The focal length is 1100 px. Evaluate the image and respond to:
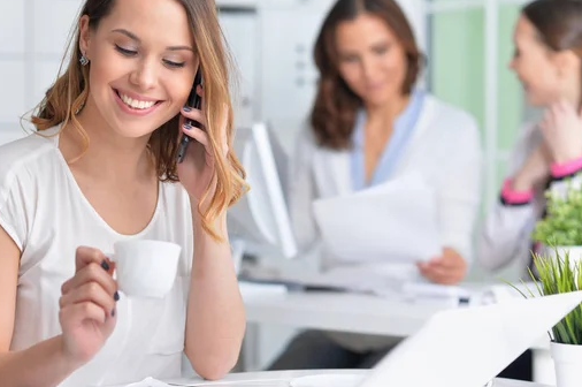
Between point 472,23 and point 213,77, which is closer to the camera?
point 213,77

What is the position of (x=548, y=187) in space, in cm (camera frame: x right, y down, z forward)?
(74, -2, 317)

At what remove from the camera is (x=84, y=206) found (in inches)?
69.4

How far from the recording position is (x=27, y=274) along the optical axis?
5.65 feet

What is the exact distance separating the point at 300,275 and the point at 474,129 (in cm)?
79

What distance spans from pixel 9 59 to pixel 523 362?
2225 mm

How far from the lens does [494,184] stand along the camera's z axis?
4.16 metres

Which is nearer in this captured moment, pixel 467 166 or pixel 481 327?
pixel 481 327

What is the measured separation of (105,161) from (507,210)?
1640 mm

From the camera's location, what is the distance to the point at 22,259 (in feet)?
5.62

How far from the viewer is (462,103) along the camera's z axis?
168 inches

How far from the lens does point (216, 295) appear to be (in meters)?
1.78

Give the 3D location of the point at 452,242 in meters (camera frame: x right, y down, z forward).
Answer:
(0.47, 0.14, 3.21)

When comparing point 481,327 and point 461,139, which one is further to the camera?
point 461,139

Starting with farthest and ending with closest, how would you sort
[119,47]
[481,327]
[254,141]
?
[254,141], [119,47], [481,327]

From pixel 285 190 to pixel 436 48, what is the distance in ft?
4.11

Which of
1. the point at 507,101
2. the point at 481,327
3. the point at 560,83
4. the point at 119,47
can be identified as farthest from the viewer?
the point at 507,101

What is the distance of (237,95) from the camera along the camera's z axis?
2.03 metres

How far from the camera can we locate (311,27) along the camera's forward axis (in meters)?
4.48

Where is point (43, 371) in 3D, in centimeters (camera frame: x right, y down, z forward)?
(-33, 23, 144)

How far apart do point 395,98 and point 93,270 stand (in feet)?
7.04

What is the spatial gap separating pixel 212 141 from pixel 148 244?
0.47 meters

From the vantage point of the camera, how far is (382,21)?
339 cm
